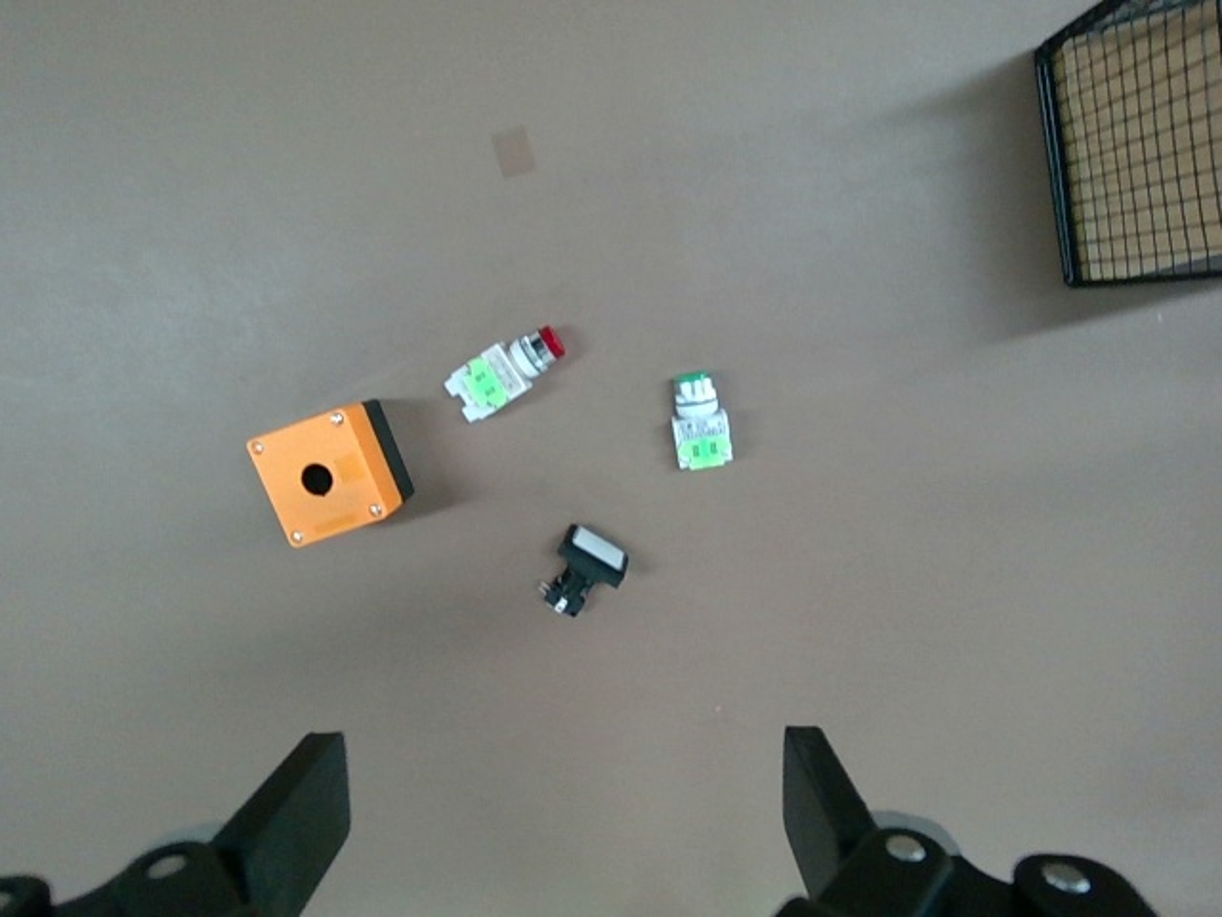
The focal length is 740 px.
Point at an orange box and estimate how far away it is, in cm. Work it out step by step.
Location: (333, 472)
Edge pixels: (270, 496), (398, 450)
Apparent size = √((398 - 270)² + (496 - 450)²) = 136 px
Physical size ≈ 8.9 cm
Distance = focal length · physical size / apparent size = 740 · 8.9 / 136 = 48.4 cm
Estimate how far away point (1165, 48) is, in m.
0.44
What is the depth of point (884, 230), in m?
0.50
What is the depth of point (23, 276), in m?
0.53
